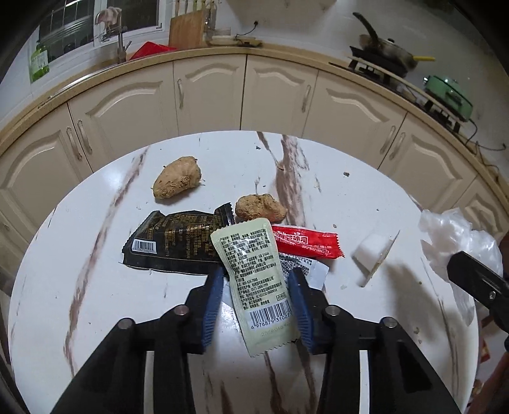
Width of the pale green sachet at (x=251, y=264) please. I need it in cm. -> ~3.4 centimeters
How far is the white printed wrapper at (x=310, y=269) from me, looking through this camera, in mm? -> ~131 millimeters
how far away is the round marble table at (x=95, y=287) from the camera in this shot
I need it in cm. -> ~11.4 centimeters
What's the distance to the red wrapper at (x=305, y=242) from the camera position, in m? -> ~0.136 meters
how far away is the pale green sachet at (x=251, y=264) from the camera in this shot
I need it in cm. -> ~11.8 centimeters
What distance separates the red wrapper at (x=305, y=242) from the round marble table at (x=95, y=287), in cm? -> ~16.5 centimeters
